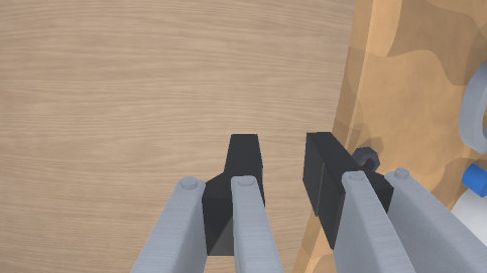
Checking: how far is the nut at x=364, y=154 from my camera right now?
=> 9.9 inches
is the cylinder at x=478, y=179 left of the jaws
=> no
What's the lateral misalignment of the roll of tape at x=478, y=102 relative to the jaws?
=> 9.6 inches to the right
For alignment with the cylinder at x=478, y=179, how much vertical motion in the tool frame does the gripper need?
=> 4.8 inches down
